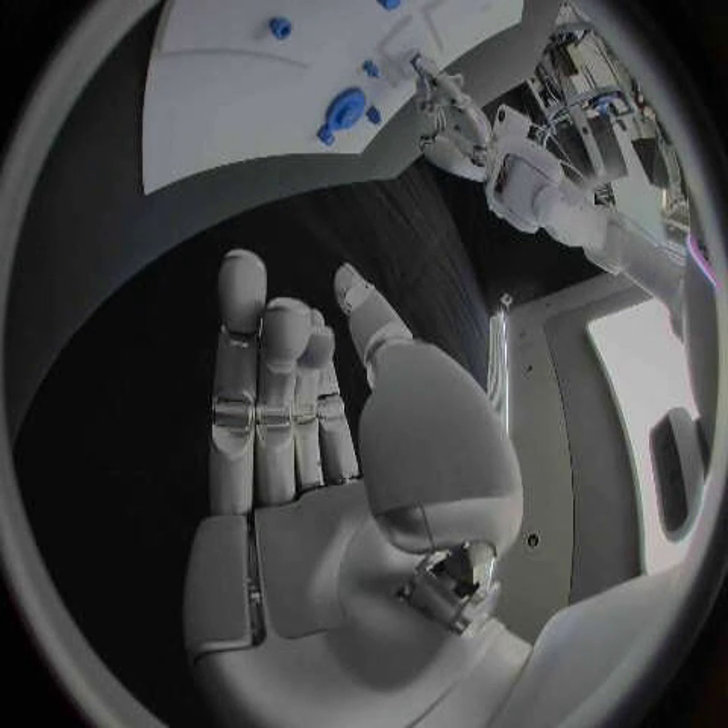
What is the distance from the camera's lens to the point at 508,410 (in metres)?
2.07

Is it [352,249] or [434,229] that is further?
[434,229]

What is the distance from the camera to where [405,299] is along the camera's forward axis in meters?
1.26

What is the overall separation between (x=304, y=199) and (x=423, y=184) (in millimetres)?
1637

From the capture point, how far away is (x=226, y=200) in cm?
20.6

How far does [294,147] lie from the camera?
8.24 inches

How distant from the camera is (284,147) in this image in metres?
0.20

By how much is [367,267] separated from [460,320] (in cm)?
139.0

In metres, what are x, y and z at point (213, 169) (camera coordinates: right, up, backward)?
(-0.152, 0.163, -0.144)

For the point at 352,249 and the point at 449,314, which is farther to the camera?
the point at 449,314

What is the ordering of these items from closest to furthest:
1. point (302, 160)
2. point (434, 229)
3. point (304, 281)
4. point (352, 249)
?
1. point (302, 160)
2. point (304, 281)
3. point (352, 249)
4. point (434, 229)

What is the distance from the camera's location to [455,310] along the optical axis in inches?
74.92

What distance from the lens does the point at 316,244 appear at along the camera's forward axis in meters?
0.81

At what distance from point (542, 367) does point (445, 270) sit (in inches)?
65.83

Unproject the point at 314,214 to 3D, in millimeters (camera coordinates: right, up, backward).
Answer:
(-194, 534, -813)

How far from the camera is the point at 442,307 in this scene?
1668 mm

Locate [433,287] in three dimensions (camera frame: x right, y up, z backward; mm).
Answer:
(618, 502, -1576)

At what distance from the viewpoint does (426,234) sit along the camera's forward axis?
5.327ft

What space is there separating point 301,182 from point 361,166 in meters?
0.20

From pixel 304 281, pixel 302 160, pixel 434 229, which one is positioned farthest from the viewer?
pixel 434 229

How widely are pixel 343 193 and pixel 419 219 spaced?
0.91 meters

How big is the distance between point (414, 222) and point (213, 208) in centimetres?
163.9

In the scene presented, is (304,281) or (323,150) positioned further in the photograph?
(304,281)
